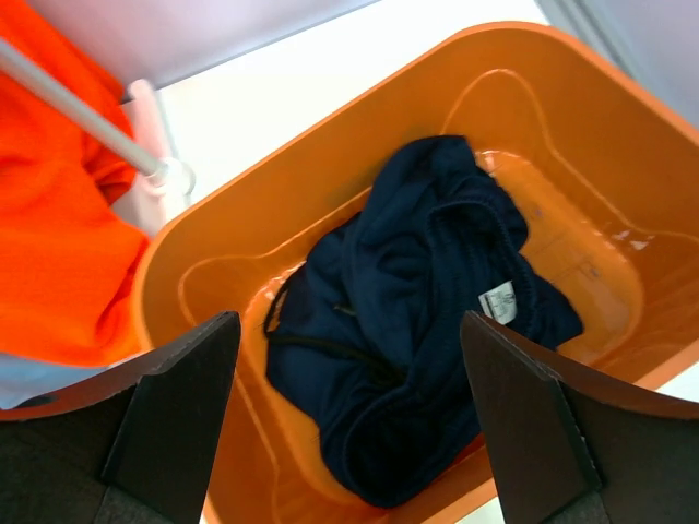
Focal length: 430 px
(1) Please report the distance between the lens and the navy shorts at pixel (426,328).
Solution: Approx. 35.3 centimeters
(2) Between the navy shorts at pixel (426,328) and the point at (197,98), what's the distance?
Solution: Approx. 48.4 centimeters
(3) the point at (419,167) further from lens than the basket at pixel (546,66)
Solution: Yes
